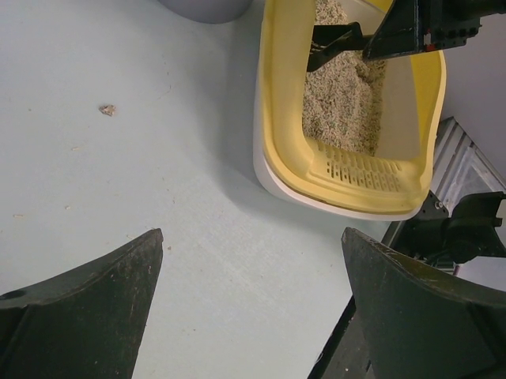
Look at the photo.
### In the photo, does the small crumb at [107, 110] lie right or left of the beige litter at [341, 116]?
left

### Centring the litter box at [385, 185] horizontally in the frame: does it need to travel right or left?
left

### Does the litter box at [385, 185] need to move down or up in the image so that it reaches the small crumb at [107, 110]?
up

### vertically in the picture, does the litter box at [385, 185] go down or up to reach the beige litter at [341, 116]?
up

